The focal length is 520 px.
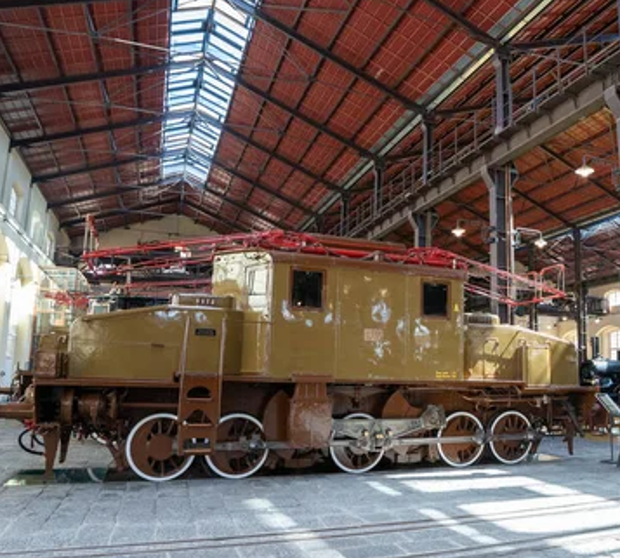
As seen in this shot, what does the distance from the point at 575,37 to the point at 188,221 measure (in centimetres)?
2638

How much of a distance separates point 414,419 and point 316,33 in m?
11.9

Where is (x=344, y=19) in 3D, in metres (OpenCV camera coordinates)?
(0.90, -6.87, 14.04)

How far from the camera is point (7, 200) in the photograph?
1806cm

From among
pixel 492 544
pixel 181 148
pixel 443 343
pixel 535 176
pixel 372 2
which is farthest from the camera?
pixel 181 148

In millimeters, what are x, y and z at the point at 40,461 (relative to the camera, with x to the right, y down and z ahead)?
(-3979, 2698, 7464)

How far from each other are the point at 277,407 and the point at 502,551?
360 centimetres

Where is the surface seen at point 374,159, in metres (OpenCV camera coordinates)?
(2.29, -4.29, 18.89)

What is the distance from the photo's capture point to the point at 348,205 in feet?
73.7

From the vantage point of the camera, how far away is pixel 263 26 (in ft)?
51.6

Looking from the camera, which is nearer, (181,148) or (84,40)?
(84,40)

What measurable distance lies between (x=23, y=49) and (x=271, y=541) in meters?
14.9

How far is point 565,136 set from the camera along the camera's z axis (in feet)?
53.7

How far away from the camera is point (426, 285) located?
24.7 feet

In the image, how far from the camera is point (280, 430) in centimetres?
686

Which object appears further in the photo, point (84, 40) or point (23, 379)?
point (84, 40)

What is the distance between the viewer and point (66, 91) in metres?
16.5

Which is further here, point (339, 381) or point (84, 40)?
point (84, 40)

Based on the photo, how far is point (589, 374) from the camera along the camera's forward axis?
1700cm

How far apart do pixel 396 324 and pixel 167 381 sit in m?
3.19

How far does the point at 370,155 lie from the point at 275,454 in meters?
14.0

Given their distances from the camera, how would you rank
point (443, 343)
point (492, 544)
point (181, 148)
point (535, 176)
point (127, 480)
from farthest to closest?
point (181, 148), point (535, 176), point (443, 343), point (127, 480), point (492, 544)

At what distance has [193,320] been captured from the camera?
6.43 meters
